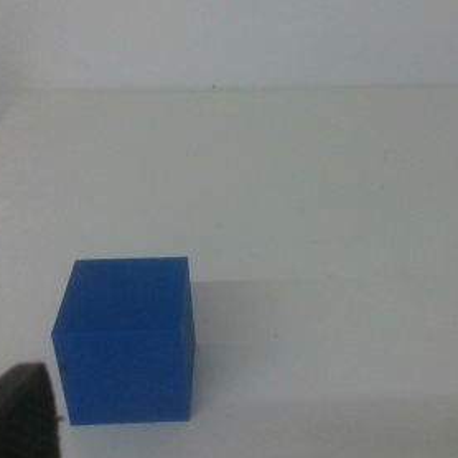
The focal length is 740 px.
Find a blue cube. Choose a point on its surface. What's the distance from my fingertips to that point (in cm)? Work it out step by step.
Where the fingertips would meet: at (296, 398), depth ≈ 11.9 cm
Blue cube: at (126, 340), depth ≈ 29.8 cm
Forward = object depth − fingertip depth = 29.8 − 11.9 = 17.9 cm
Right of the fingertips ≈ -6.3 cm
Down from the fingertips ≈ 2.0 cm
Total distance = √(forward² + right² + down²) = √(17.9² + (-6.3)² + 2.0²) = 19.1 cm
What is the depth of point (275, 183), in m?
0.496
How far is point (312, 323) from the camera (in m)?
0.372
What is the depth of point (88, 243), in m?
0.441
